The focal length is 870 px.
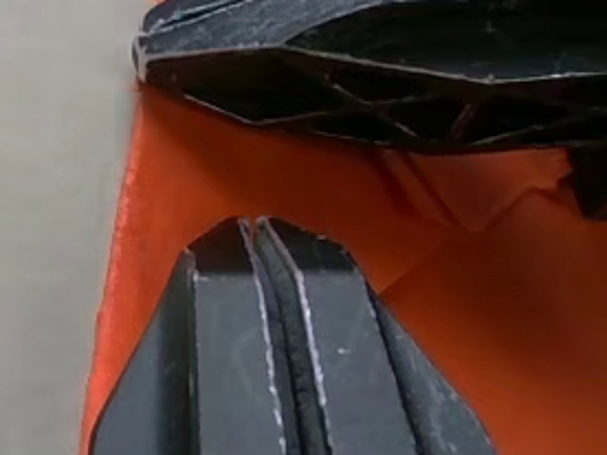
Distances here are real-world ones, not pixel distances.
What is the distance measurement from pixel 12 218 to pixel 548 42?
0.065 m

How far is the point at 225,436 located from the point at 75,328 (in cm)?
3.7

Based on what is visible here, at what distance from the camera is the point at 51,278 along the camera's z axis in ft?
0.309

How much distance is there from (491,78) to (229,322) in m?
0.047

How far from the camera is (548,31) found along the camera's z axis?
104mm

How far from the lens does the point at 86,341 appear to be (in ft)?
0.306

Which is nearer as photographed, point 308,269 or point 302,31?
point 308,269

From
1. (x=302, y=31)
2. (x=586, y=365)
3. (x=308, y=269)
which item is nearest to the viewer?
(x=308, y=269)

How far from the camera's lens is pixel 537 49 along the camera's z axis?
103 mm

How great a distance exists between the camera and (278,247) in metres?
0.082

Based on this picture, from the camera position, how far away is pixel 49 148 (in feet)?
0.333

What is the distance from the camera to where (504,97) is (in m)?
0.109

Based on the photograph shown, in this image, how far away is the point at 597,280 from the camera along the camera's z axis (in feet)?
0.448

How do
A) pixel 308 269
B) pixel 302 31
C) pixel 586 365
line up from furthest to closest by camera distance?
pixel 586 365
pixel 302 31
pixel 308 269

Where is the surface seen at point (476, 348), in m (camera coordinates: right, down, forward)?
(0.023, 0.016, 0.121)

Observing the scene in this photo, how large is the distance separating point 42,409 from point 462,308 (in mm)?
61

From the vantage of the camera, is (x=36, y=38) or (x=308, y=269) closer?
(x=308, y=269)

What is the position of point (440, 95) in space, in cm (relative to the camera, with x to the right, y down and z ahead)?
(1.6, -1.6, 10.6)

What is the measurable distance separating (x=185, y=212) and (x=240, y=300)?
0.107ft

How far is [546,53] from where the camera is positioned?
103 millimetres

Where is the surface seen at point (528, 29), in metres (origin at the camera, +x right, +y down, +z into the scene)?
(0.026, -0.023, 0.104)

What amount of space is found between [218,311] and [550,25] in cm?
5.7
